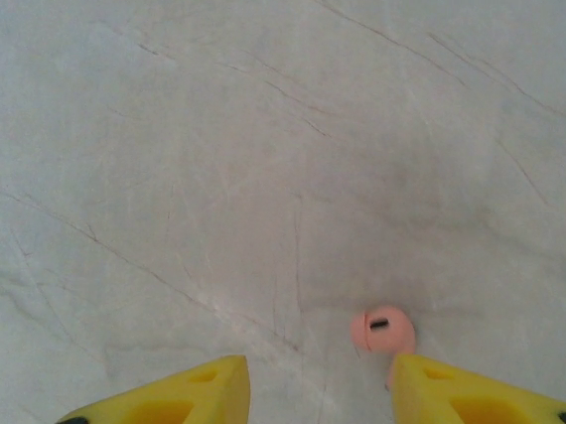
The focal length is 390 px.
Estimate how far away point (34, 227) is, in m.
0.17
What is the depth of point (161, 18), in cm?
14.3
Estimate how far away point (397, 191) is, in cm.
13.3
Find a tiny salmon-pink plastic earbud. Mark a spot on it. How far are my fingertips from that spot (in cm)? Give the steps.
Where the fingertips would meet: at (319, 375), depth ≈ 9.3 cm
Tiny salmon-pink plastic earbud: at (384, 331), depth ≈ 12.9 cm
Ahead = object depth − fingertip depth = 12.9 − 9.3 = 3.6 cm
Right of the fingertips ≈ 2.2 cm
Down from the fingertips ≈ -0.1 cm
Distance = √(ahead² + right² + down²) = √(3.6² + 2.2² + (-0.1)²) = 4.2 cm
